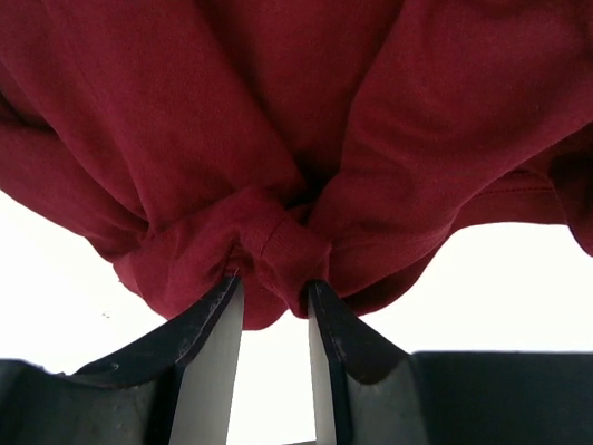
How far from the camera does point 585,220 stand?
16.5 centimetres

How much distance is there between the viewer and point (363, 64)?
160 mm

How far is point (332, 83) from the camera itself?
0.531 ft

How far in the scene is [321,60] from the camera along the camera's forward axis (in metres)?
0.16

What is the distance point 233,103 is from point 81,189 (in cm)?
8.6

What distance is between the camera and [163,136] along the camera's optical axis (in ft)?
0.51

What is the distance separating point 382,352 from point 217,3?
4.66 inches

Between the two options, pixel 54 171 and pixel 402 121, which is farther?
pixel 54 171

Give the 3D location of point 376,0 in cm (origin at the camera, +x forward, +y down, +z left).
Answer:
(14.7, -7.4, -2.7)

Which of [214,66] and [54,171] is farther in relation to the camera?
[54,171]

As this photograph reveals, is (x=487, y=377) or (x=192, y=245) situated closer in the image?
(x=487, y=377)

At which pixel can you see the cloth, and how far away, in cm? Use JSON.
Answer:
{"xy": [382, 97], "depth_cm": 15.5}

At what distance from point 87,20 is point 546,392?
152mm

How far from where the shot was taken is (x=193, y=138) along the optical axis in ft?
0.51

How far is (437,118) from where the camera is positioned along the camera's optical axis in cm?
14.9

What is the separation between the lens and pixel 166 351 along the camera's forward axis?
0.271 feet

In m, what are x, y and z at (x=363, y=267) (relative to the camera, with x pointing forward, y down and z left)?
(0.174, 0.018, -0.027)

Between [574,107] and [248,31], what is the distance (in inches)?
4.18
